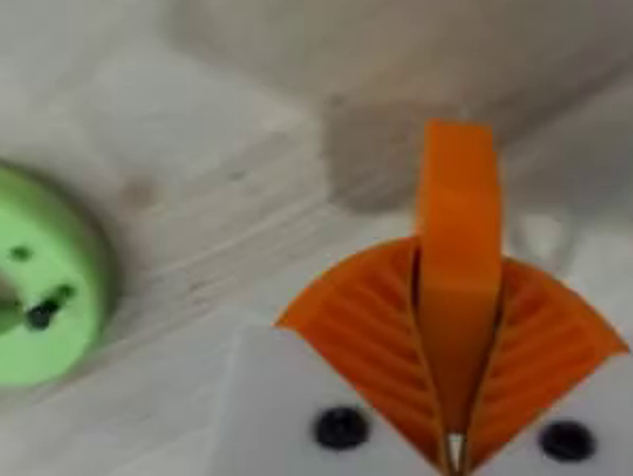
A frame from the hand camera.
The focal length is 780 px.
In the real scene, the surface at (514, 88) and the surface at (339, 52) are separated by 57 mm, point to point.
Between the surface at (182, 197) and the surface at (342, 7), the one lying at greater depth is the surface at (182, 197).
The surface at (367, 39) is at a depth of 245 mm.
